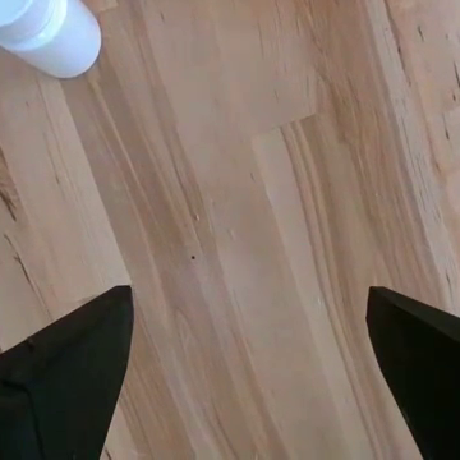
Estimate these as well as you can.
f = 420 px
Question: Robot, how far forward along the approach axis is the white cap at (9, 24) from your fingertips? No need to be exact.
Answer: 8 cm.

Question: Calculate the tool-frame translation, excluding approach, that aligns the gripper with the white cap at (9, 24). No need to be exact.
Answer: To line the gripper up with the white cap at (9, 24) in its own frame, it should move 9 cm to the left and 7 cm up.

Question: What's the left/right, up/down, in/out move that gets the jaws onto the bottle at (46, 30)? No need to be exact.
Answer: About 8 cm to the left, 7 cm up and 9 cm forward.

